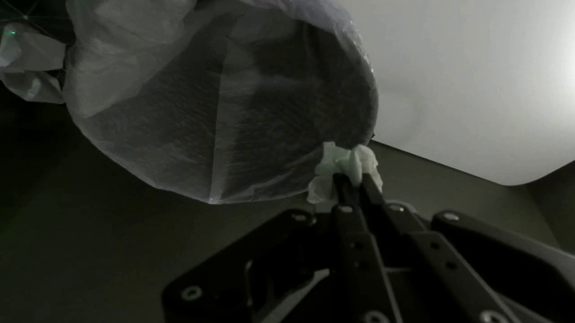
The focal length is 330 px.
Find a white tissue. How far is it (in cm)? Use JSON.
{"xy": [354, 162], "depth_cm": 16.2}
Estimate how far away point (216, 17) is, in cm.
48.0
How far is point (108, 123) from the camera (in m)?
0.33
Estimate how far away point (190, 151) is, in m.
0.43
